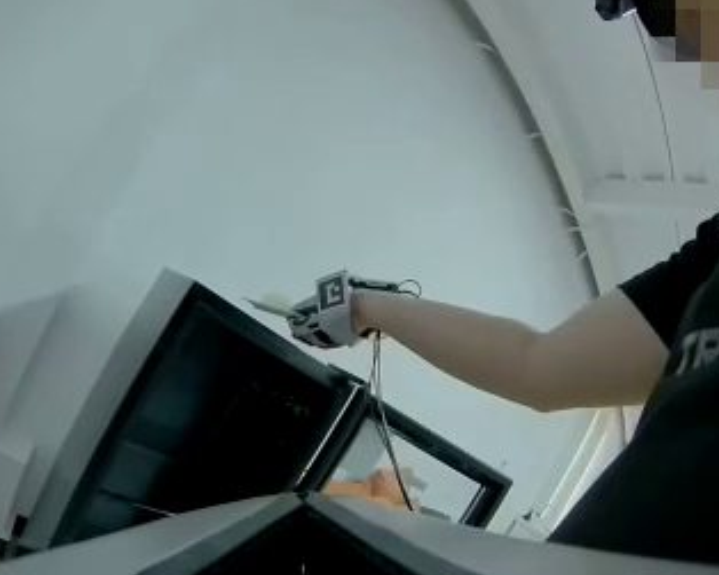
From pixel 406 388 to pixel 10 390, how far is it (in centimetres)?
141.0

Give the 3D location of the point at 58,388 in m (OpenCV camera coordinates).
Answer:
(-0.713, 0.234, 0.610)

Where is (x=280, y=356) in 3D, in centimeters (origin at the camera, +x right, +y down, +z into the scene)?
(-12.6, 11.1, 53.7)

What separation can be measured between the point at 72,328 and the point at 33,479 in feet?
1.324

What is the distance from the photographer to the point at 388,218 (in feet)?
4.415

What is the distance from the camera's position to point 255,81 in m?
0.961

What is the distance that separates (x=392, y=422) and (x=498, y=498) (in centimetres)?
27.1

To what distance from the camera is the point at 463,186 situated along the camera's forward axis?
1681 millimetres

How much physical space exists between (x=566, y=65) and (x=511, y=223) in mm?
1058

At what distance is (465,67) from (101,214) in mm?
1906

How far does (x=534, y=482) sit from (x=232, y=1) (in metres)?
3.757

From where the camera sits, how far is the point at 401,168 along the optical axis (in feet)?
4.580

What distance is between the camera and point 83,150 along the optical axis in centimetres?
64.5

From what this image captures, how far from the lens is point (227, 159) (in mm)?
914

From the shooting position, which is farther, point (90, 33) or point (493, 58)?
point (493, 58)

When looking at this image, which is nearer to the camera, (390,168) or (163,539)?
(163,539)

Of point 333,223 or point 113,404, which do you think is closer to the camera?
point 113,404

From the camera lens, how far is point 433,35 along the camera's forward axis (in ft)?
5.187

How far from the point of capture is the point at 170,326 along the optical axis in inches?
16.70

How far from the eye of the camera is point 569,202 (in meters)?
2.603

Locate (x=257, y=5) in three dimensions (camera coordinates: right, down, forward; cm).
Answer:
(-29.3, -94.3, 95.0)

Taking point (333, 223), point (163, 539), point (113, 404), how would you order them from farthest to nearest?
1. point (333, 223)
2. point (113, 404)
3. point (163, 539)

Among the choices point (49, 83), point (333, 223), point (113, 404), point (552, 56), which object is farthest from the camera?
point (552, 56)
